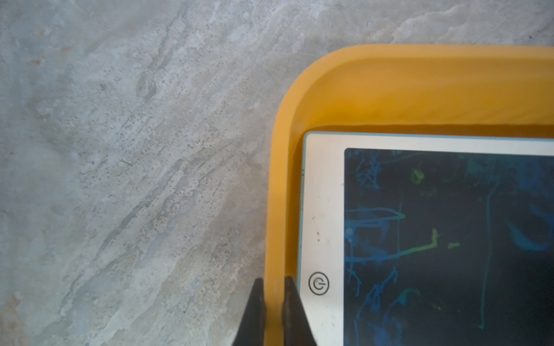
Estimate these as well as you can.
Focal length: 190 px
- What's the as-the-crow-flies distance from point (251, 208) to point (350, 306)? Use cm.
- 9.2 cm
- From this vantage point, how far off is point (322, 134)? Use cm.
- 15.0 cm
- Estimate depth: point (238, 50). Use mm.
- 173 mm
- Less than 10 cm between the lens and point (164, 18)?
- no
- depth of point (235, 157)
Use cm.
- 15.8 cm
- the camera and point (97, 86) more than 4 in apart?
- yes
